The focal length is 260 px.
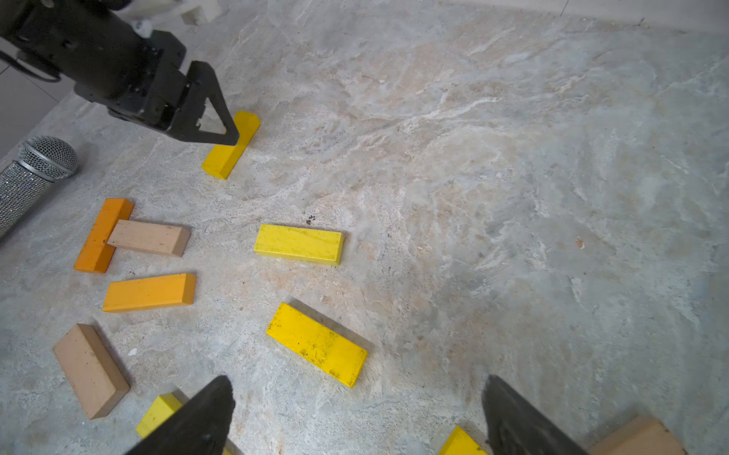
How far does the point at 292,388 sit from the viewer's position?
23.0 centimetres

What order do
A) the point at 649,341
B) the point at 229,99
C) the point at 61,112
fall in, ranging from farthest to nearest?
1. the point at 61,112
2. the point at 229,99
3. the point at 649,341

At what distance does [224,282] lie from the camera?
0.277 metres

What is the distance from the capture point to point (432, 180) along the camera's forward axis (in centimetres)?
28.3

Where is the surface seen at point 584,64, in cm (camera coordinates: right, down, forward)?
(28.0, -19.9, 30.9)

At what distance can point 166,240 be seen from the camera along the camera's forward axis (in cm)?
29.1

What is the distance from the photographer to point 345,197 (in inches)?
11.49

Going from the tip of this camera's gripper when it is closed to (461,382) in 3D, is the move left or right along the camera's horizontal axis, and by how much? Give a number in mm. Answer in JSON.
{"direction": "right", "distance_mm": 90}

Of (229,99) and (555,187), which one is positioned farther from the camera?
(229,99)

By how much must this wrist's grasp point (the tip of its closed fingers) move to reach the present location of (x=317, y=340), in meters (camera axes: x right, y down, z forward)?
(-0.032, 0.032, 0.132)

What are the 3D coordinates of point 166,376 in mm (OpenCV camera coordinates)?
(-183, 124, 251)

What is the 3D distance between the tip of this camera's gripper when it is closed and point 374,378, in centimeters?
14.3

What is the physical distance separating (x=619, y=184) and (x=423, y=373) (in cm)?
25.8

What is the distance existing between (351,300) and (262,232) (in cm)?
11.7

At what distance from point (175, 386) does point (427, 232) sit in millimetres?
284

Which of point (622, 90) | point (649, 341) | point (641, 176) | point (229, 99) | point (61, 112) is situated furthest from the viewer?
point (61, 112)

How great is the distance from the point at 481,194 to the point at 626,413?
195 mm

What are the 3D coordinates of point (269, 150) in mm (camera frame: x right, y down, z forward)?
(-109, -110, 334)

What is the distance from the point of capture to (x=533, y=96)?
0.303 metres

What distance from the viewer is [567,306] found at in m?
0.220

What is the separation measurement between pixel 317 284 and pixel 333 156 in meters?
0.149

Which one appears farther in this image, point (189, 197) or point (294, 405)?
point (189, 197)

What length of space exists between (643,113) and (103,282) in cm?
63.1

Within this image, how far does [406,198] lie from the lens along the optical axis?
0.917 feet

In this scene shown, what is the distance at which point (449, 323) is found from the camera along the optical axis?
0.751 feet

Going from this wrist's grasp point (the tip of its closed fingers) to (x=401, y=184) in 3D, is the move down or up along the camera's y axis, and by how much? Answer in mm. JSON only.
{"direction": "up", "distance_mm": 110}
